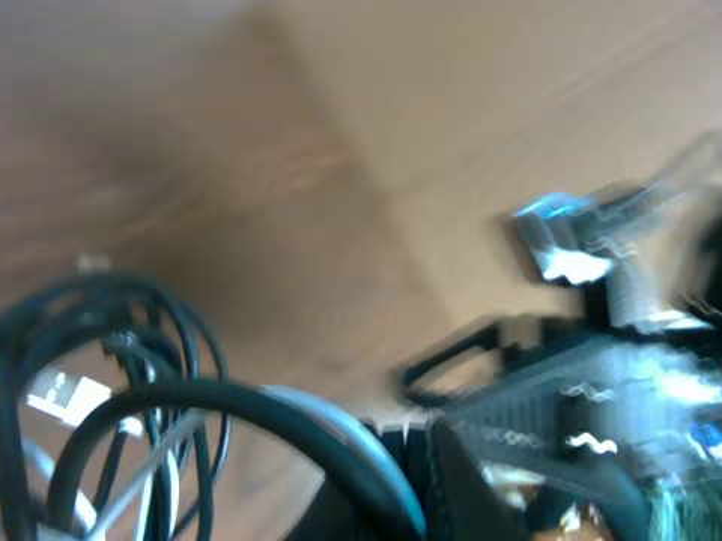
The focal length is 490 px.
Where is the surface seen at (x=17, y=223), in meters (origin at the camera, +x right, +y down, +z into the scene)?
(-0.226, -0.031, 0.340)

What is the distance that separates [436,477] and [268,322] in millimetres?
441

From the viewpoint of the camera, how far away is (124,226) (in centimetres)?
40.9

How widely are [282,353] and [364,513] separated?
0.438 m

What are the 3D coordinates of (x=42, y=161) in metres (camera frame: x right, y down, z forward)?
(-0.232, -0.080, 0.375)

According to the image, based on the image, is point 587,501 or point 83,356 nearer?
point 587,501

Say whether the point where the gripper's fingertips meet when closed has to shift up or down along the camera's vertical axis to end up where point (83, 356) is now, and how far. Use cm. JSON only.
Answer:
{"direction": "down", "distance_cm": 2.4}

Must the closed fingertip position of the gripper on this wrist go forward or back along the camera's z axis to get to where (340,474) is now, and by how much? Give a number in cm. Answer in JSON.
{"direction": "back", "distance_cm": 2.6}

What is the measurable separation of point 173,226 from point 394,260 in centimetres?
43.2

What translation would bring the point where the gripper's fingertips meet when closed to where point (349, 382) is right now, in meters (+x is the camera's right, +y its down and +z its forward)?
(-0.019, 0.095, 0.471)

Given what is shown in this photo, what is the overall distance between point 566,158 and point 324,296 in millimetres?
460

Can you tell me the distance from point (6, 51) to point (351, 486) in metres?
0.464

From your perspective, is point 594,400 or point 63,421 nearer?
point 594,400

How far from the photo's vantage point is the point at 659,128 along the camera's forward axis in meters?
0.703

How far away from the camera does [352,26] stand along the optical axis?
82.0 cm

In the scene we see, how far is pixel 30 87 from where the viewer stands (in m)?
0.395

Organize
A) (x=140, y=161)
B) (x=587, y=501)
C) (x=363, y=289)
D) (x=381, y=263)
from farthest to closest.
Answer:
(x=381, y=263)
(x=363, y=289)
(x=140, y=161)
(x=587, y=501)

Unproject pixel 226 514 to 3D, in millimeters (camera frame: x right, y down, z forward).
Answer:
(-99, 181, 369)

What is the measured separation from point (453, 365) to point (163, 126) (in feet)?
1.291

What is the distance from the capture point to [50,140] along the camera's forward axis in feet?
1.270

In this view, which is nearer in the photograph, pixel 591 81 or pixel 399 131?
pixel 591 81

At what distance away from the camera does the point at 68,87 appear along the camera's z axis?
424 millimetres

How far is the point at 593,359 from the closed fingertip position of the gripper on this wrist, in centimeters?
12.7

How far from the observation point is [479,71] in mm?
767

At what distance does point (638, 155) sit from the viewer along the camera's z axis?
2.376ft

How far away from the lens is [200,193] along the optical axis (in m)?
0.502

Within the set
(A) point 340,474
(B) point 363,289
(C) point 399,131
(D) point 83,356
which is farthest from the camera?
(C) point 399,131
